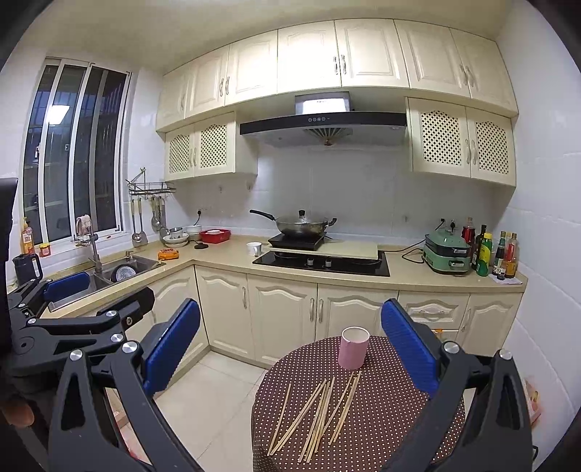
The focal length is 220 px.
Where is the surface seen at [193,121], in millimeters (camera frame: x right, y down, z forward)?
(-721, -864, 1410)

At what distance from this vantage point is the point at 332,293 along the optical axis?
1060mm

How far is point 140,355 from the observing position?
0.245 ft

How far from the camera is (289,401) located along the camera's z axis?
0.447m

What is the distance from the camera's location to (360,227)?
1.500 meters

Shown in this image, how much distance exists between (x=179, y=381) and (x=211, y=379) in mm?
222

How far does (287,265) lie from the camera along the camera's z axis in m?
1.201

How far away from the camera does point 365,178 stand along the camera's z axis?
1.419 m

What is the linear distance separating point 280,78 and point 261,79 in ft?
0.402

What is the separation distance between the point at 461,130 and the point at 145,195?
218.4 cm

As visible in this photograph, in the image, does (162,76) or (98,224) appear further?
(162,76)

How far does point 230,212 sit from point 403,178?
1.367m

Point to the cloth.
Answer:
(381, 428)

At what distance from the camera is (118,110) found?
3.670 feet

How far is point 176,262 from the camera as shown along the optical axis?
1241mm

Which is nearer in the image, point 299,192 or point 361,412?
point 361,412

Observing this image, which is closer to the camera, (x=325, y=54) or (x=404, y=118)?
(x=404, y=118)

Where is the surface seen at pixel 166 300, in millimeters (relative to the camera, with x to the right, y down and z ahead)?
(-701, 360, 1104)

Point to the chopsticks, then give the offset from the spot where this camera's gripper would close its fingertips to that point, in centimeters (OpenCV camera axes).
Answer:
[319,410], offset (6.9, 37.3, 28.0)

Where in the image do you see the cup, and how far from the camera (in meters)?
[353, 348], 0.539 meters
